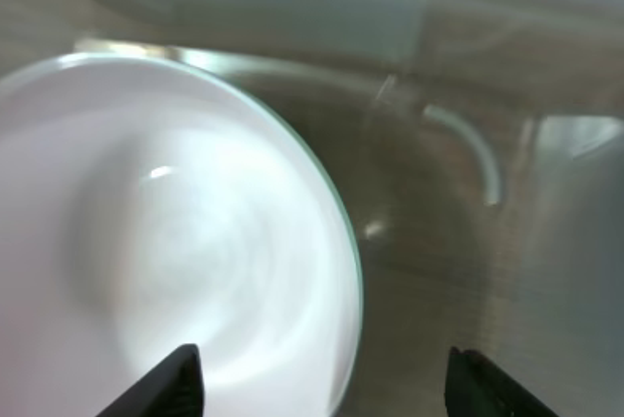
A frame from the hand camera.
Prompt: Quick one: lateral offset from the jaws to the container located at 554,96? Round it.
Response: 7 centimeters right

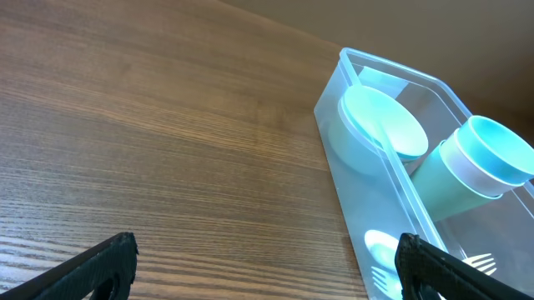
Prompt: Quick one: lateral offset from the jaws to the container located at 490,229? Round it.
Response: 25 centimeters right

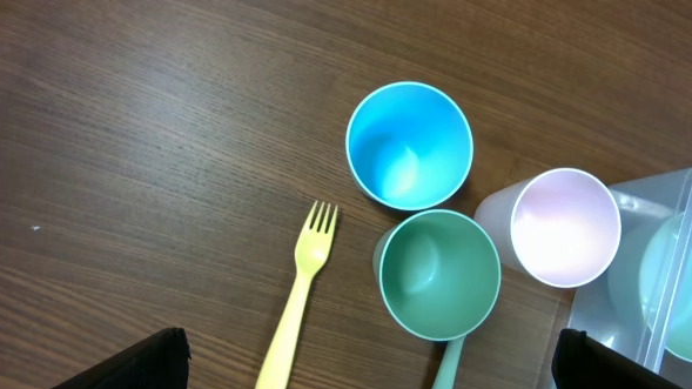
Prompt: Quick one: lateral offset from the jaws to the fork located at 316,235? Round it.
Response: 4 centimeters left

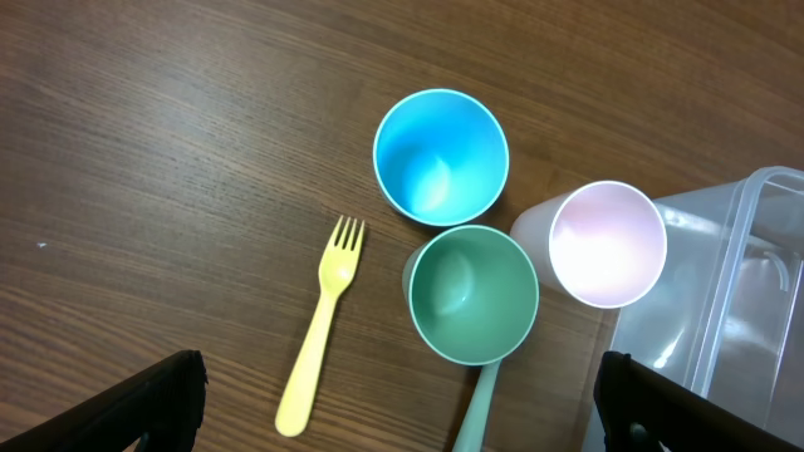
Prompt: Quick one: lateral offset from the jaws to the container located at 712,328? Round it.
Response: 18 centimeters right

